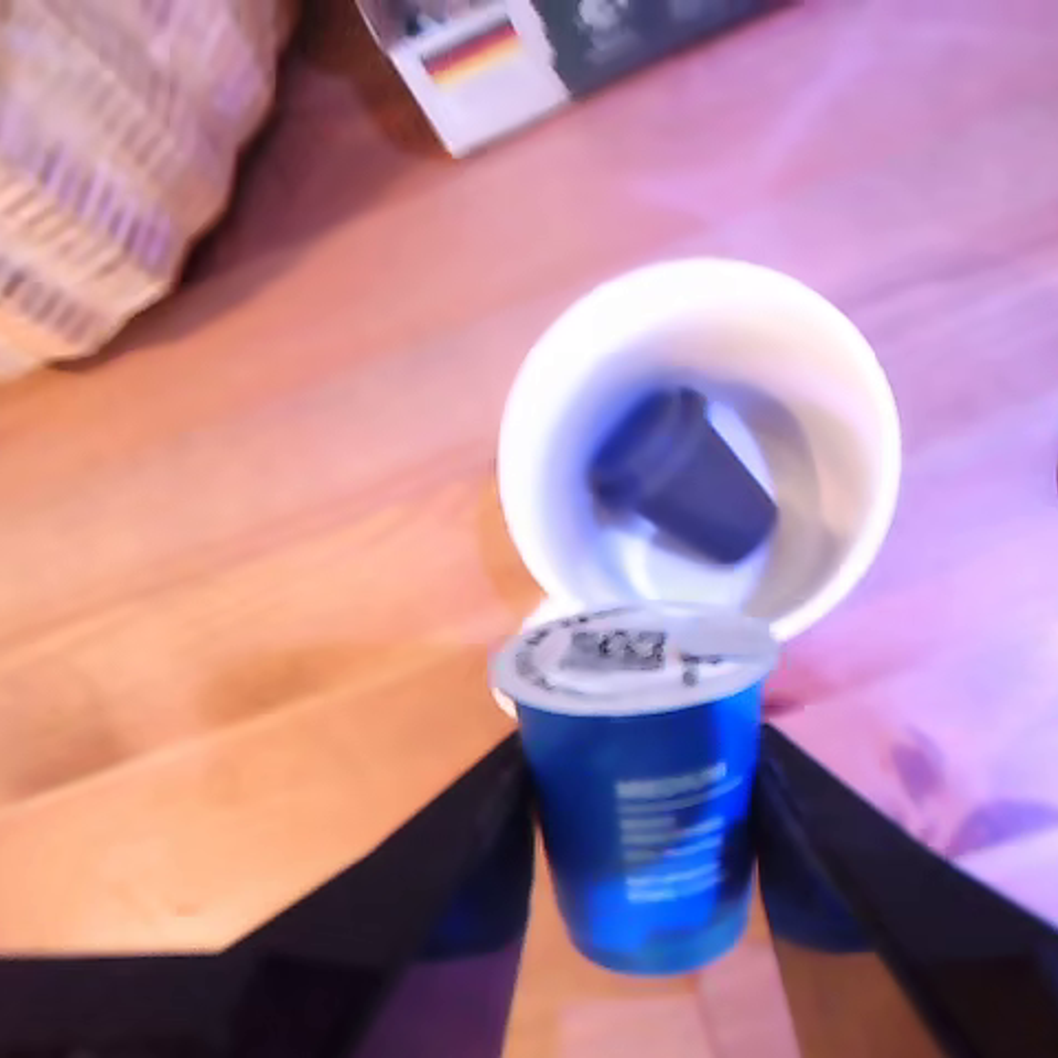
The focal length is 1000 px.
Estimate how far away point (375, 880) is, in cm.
9.2
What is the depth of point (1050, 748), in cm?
25.3
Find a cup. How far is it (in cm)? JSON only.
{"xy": [633, 695], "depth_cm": 10.5}
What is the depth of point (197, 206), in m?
0.29
